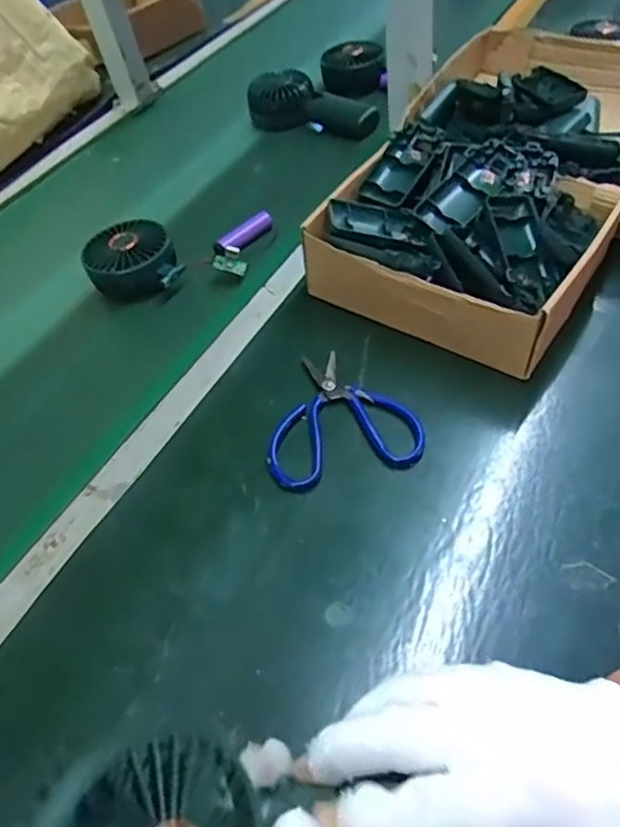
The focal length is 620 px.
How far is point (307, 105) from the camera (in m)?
0.76
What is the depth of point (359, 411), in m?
0.46
